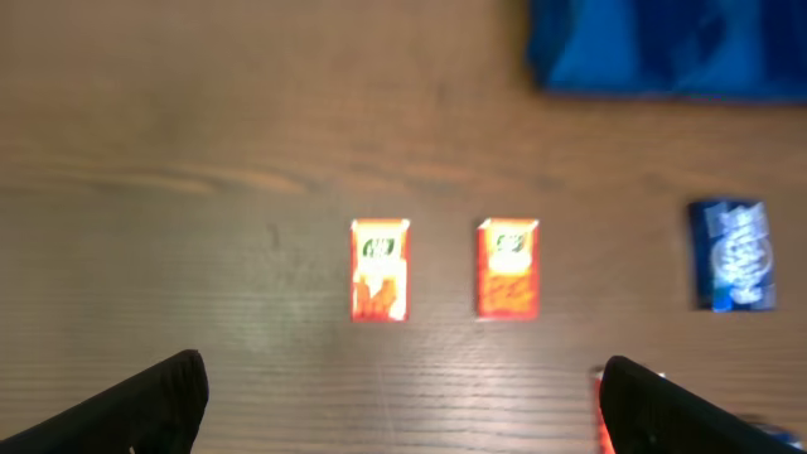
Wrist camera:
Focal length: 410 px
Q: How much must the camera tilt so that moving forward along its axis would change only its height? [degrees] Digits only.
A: 11
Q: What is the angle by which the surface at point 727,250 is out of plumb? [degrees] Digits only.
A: 79
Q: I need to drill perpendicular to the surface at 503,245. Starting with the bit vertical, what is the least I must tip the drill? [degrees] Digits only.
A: 1
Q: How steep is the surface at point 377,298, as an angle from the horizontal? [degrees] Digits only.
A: 13
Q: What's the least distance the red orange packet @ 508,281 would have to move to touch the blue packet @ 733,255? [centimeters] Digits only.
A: 11.4
